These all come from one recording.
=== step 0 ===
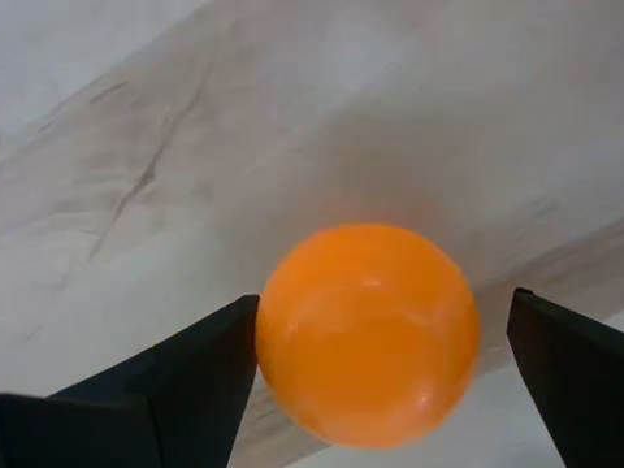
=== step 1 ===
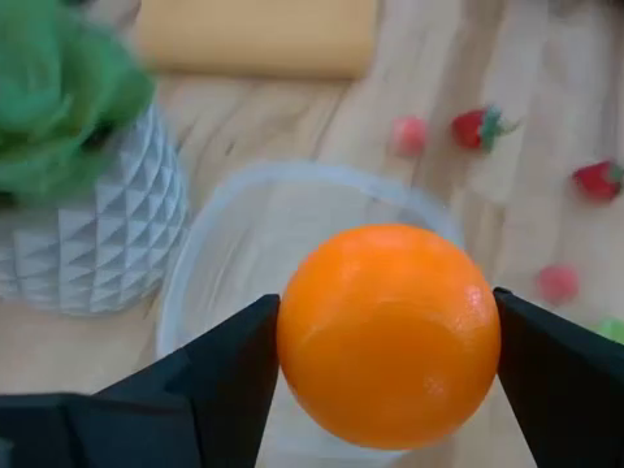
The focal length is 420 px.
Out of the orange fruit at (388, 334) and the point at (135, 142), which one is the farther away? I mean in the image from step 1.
The point at (135, 142).
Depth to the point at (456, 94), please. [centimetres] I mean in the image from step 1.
37.0cm.
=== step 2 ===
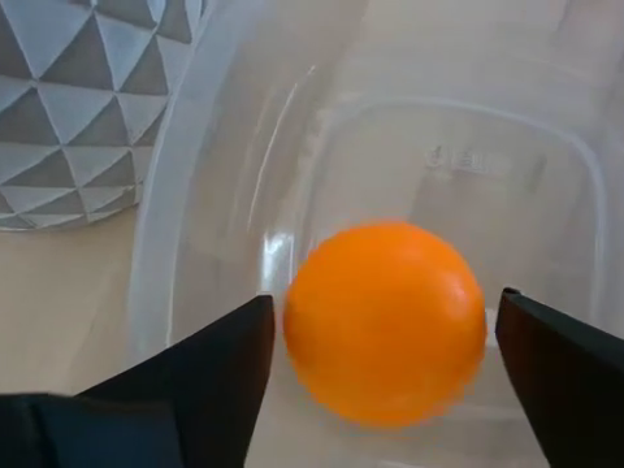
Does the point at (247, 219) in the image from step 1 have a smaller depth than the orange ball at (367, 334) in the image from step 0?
No.
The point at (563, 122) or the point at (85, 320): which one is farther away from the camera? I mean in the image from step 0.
The point at (85, 320).
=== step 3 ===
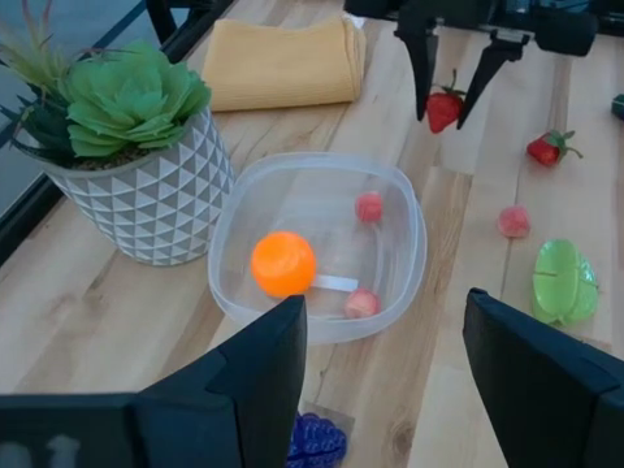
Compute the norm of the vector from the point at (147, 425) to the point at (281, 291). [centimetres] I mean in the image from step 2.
9.2cm.
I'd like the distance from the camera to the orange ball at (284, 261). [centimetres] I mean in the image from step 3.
33.3cm.
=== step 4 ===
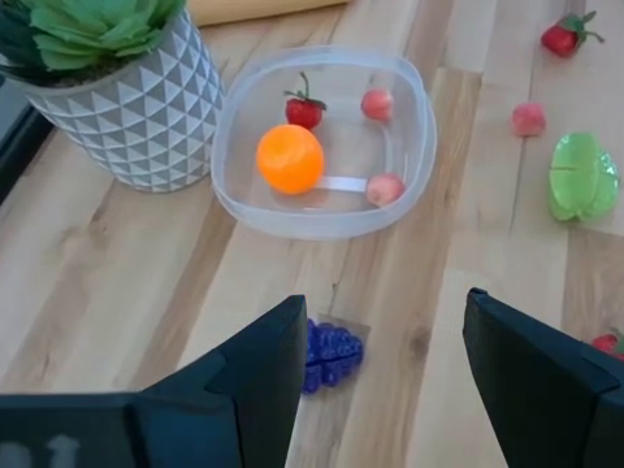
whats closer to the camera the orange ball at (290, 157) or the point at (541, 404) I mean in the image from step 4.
The point at (541, 404).
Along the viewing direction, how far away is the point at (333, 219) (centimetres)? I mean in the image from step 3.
40.9cm.
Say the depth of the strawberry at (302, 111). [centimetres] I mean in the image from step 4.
36.0cm.
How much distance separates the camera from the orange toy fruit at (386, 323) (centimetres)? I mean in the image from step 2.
8.0cm.
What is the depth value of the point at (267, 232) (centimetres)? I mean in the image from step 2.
14.8cm.
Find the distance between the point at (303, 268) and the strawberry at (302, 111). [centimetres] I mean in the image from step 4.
13.4cm.
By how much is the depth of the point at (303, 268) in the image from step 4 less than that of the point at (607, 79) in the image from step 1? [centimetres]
5.1cm.
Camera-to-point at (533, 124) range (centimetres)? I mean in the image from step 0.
10.6cm.
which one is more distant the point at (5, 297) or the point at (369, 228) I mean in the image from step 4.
The point at (5, 297).
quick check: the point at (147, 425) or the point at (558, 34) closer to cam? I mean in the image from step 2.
The point at (147, 425).
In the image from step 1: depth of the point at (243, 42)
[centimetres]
34.7cm.
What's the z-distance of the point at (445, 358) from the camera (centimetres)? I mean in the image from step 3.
32.6cm.
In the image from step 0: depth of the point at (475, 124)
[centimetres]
10.8cm.
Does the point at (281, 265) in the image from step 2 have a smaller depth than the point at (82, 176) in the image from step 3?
Yes.
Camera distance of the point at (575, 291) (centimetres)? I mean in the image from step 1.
28.4cm.
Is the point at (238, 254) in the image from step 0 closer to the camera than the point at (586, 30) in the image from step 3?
Yes.
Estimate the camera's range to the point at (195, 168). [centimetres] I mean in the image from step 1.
32.7cm.
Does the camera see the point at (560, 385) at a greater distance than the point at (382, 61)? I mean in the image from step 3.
No.
